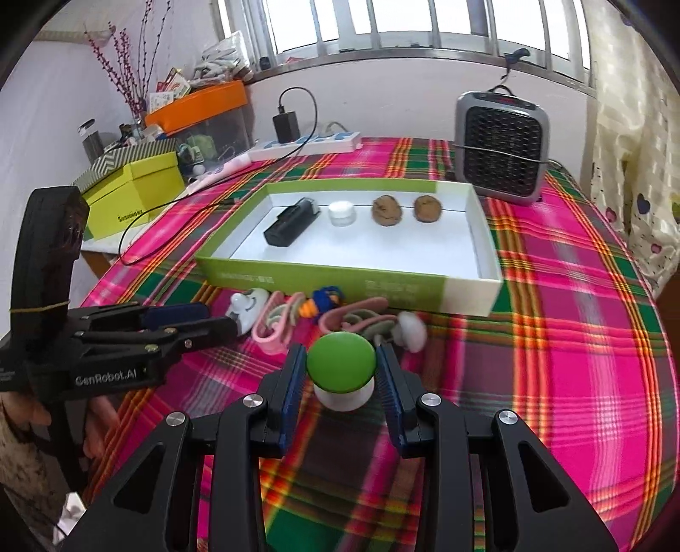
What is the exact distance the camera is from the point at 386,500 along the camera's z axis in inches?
3.79

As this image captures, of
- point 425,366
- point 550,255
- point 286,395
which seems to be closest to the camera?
point 286,395

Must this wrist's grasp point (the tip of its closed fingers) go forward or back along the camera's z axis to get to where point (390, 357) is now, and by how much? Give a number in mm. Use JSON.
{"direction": "back", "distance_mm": 23}

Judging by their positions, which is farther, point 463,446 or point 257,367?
point 257,367

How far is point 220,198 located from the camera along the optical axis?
15.33 inches

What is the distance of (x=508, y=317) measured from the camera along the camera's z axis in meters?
0.159

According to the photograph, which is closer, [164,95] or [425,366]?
[425,366]

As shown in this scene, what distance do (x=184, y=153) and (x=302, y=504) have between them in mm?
754

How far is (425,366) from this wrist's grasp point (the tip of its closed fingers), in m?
0.057

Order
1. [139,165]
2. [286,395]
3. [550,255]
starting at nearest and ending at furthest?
1. [286,395]
2. [550,255]
3. [139,165]

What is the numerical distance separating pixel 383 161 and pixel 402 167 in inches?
1.80

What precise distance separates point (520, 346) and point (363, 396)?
0.112m

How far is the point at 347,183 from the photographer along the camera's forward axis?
0.898ft

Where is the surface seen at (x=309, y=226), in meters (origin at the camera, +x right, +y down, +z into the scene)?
(-0.030, -0.062, 0.274)

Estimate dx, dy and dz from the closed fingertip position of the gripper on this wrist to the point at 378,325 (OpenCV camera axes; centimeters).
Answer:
(2.4, -1.1, 2.8)

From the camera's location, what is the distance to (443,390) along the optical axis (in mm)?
134

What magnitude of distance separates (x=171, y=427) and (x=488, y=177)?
0.341 m

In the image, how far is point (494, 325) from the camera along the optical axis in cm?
15.7

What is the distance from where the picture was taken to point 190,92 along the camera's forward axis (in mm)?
414

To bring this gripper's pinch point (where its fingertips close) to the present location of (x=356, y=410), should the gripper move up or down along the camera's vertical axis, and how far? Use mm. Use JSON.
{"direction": "down", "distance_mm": 35}

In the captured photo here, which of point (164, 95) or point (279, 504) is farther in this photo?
point (164, 95)

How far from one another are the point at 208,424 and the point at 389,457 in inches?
3.67

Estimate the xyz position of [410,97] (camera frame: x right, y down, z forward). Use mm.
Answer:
(168, -435, 476)

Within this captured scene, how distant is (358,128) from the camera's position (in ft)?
1.877

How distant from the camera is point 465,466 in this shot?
1.90 inches

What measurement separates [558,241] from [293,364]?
28.6cm

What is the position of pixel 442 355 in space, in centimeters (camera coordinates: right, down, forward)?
(6.5, 4.4, 15.1)
